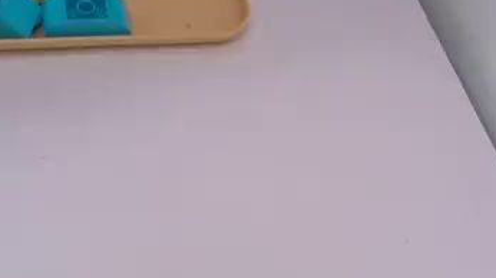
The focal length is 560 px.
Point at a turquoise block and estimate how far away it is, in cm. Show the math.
Pixel: (73, 12)
Edges: (43, 13), (126, 13)
Apparent span = 126 − 43 = 83 px
True span ≈ 5.9 cm
Depth = focal length × true span / apparent span = 560 × 5.9 / 83 = 39.8 cm
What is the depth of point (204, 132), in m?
0.41
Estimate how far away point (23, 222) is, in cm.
34.8
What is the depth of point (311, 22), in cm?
48.6
